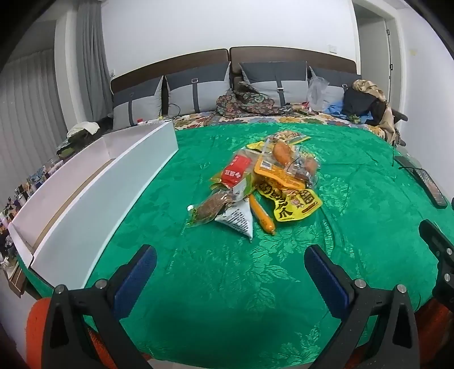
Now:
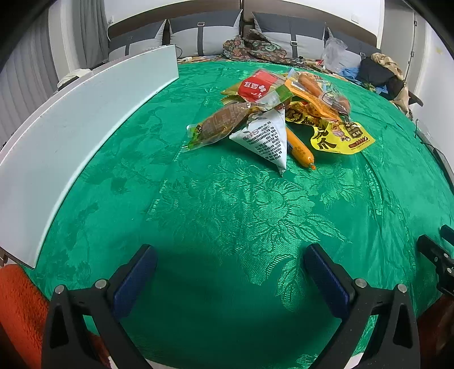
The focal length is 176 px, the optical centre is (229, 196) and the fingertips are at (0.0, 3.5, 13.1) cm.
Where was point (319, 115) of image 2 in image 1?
[282, 187]
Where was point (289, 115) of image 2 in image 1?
[263, 188]
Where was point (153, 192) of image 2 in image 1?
[168, 256]
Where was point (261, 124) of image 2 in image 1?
[233, 210]
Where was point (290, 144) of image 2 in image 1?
[258, 217]
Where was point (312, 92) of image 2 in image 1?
[283, 161]
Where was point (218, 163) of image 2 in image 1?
[209, 236]
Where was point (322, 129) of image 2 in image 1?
[282, 201]
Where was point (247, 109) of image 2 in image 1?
[224, 200]
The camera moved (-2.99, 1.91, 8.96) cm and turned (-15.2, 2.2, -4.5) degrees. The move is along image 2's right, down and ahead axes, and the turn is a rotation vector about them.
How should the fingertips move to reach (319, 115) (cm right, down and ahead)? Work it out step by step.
In image 1: (282, 187)
Lens distortion: too large to triangulate
Estimated depth: about 17.9 cm
Right of the camera: about 11.1 cm
Down from the camera: about -10.0 cm
Offset = (right, down, depth) - fingertips = (11.1, -10.0, 17.9) - (0.0, 3.5, 13.1) = (11.1, -13.5, 4.8) cm
Between the fingers? no
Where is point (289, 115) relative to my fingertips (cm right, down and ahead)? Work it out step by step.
In image 1: (263, 188)
Lens distortion: too large to triangulate
Estimated depth: about 21.5 cm
Right of the camera: about 8.4 cm
Down from the camera: about -11.2 cm
Offset = (right, down, depth) - fingertips = (8.4, -11.2, 21.5) - (0.0, 3.5, 13.1) = (8.4, -14.7, 8.4) cm
Between the fingers? no
